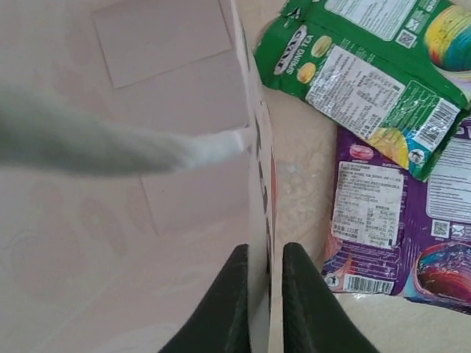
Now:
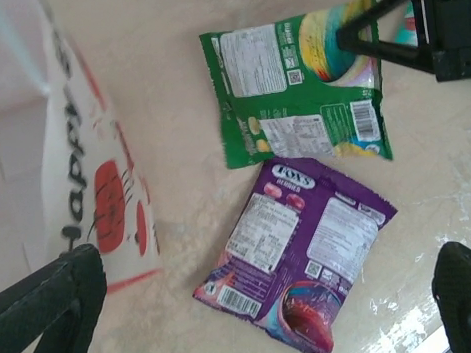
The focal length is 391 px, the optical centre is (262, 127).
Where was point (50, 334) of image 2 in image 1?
on the gripper
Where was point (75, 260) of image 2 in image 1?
on the gripper
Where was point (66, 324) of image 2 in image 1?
on the gripper
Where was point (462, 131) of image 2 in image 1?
out of view
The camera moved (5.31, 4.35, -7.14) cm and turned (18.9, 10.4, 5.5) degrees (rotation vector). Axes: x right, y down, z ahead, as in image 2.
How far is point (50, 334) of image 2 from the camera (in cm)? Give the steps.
In image 1: it moves with the camera, so can't triangulate
Depth by eye: about 8.0 cm
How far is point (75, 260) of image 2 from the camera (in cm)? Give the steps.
In image 1: it moves with the camera, so can't triangulate
Depth by eye: about 8.3 cm
